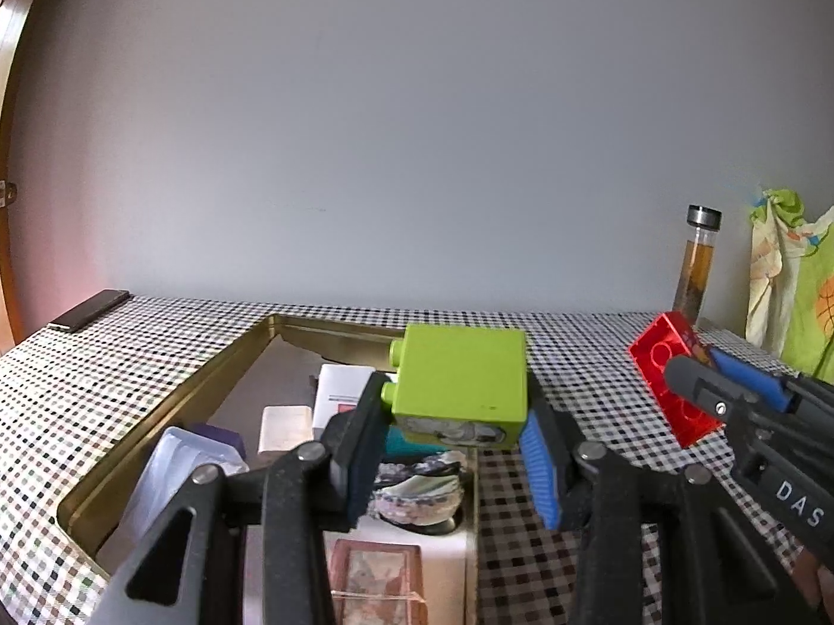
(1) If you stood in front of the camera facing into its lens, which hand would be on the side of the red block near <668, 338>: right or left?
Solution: left
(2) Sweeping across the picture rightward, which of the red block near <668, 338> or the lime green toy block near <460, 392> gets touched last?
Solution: the red block
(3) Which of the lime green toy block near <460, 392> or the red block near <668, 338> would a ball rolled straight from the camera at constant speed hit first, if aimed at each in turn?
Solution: the lime green toy block
